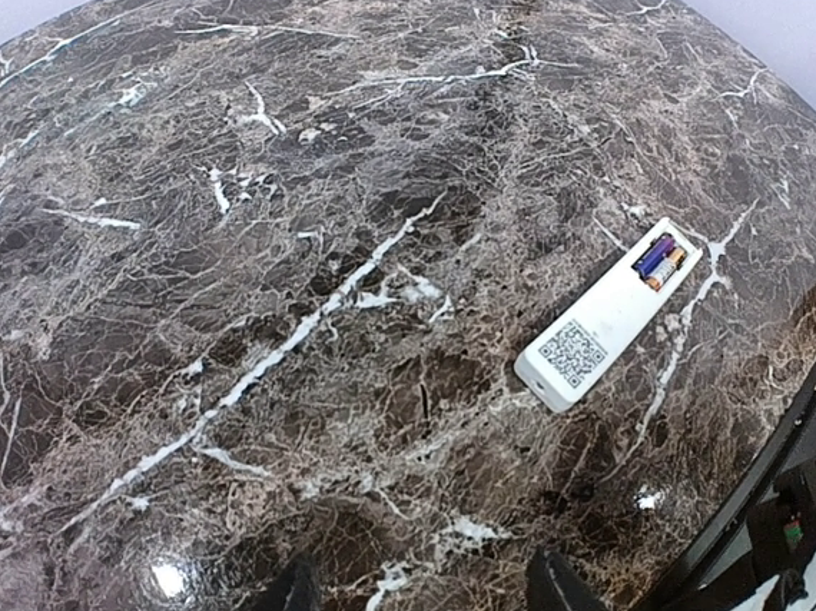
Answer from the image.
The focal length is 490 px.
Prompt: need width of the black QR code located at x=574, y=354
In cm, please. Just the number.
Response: 2.5

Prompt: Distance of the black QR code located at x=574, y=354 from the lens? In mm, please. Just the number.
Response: 226

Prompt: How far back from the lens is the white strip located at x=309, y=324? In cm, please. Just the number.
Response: 24.2

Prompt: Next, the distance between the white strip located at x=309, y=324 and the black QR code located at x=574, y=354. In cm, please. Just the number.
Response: 13.0

